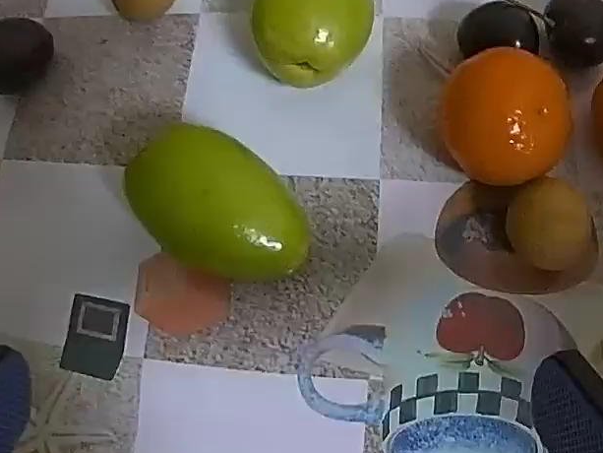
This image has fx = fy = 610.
If you trim the photo inward from its right edge, which gets cut off first, the green mango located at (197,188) or the apple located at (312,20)?
the apple
Suppose the robot spins its wrist half a turn around the camera's viewing axis. Would the apple then appear right or left of the green mango?
left
